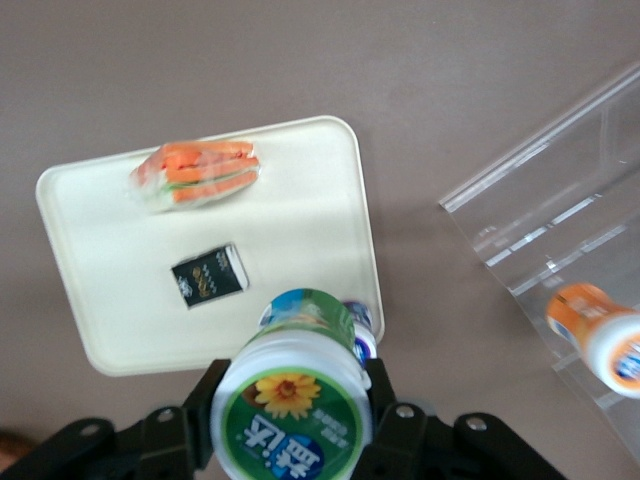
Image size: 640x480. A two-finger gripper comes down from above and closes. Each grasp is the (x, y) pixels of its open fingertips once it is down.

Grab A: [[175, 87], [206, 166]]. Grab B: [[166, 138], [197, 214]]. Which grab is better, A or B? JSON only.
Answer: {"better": "B", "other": "slips"}

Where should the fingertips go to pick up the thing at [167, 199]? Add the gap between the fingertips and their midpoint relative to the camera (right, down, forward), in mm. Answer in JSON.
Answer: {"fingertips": [[162, 135], [183, 218]], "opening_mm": 78, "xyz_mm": [-142, -59, 360]}

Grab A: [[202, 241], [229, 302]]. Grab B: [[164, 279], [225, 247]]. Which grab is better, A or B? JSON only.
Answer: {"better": "A", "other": "finger_hits_object"}

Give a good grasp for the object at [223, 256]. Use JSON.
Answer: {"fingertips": [[201, 243], [226, 301]]}

